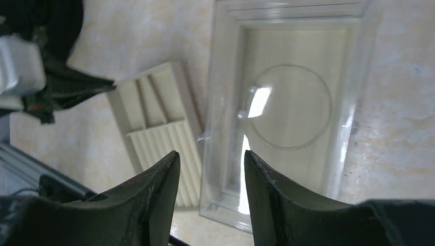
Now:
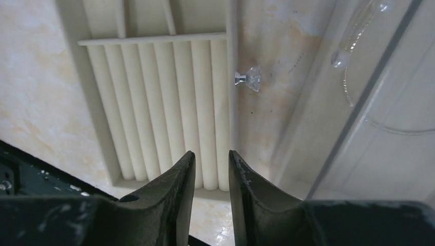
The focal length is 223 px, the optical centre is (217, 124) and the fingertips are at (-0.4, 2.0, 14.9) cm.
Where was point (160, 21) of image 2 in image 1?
[160, 117]
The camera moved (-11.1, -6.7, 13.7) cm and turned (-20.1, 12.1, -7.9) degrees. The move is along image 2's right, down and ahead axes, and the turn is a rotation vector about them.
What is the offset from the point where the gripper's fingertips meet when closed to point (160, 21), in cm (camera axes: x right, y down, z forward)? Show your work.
Match in image 1: (160, 117)
Lens distortion: small
Corrected for the turn = (160, 117) rotated by (20.1, -12.1, 7.9) degrees = (106, 17)
Disparity in x = 106 - 160 = -54 px
Pixels from centre = 106 - 217 = -111 px
Depth = (focal length * move right - pixels from centre * move ahead) / disparity = (223 * (-11.1) - (-111) * 13.7) / (-54) = (-2475.3 - (-1520.7)) / (-54) = -954.6 / (-54) = 17.7 cm
Right of the camera = (x - centre x) * depth / focal length = (160 - 217) * 17.7 / 223 = -4.5 cm
Down from the camera = (y - centre y) * depth / focal length = (21 - 124) * 17.7 / 223 = -8.2 cm
From the fingertips = (right, down, depth) - fingertips = (-4.5, -8.2, 17.7) - (-0.4, 2.0, 14.9) = (-4.1, -10.2, 2.8) cm
Is that point where the fingertips would close? no
